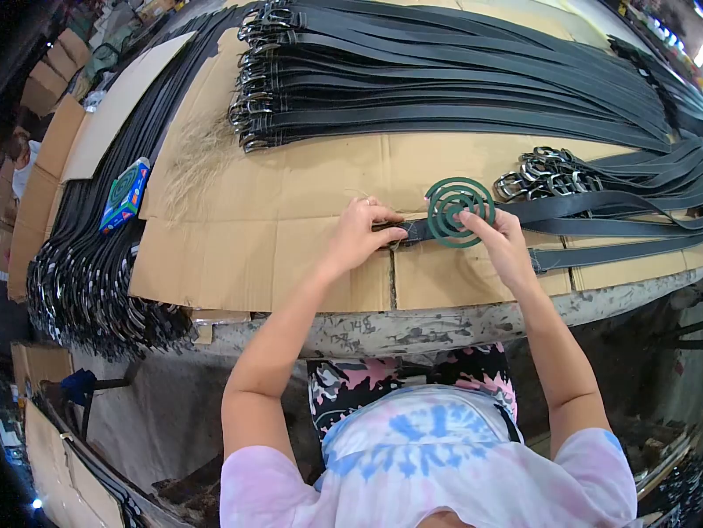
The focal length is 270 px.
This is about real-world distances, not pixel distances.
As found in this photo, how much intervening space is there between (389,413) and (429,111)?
0.493 meters

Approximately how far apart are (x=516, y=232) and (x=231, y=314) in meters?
0.431

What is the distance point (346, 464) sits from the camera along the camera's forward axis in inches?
9.36

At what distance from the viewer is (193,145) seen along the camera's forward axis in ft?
1.437

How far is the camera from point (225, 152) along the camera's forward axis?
0.456 metres

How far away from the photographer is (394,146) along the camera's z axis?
44.3 centimetres

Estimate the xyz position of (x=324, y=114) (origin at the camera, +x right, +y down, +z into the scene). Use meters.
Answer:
(-0.051, -0.262, 0.422)

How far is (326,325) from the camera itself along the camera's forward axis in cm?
38.5

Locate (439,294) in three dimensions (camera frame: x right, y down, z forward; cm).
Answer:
(12.3, 4.3, 36.5)

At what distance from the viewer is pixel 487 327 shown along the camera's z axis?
0.343 meters

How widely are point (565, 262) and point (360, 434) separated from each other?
1.361 ft

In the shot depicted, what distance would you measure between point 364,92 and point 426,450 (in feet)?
1.785

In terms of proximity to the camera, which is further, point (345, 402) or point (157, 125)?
point (157, 125)

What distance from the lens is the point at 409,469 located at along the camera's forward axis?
8.51 inches

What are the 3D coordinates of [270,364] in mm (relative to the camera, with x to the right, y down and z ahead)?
(-99, 121, 299)

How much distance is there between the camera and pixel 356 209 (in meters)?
0.338

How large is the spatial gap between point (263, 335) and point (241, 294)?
12.1 centimetres

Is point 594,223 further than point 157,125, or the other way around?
point 157,125

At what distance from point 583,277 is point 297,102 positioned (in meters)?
0.582

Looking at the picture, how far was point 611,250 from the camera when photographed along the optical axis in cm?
33.3
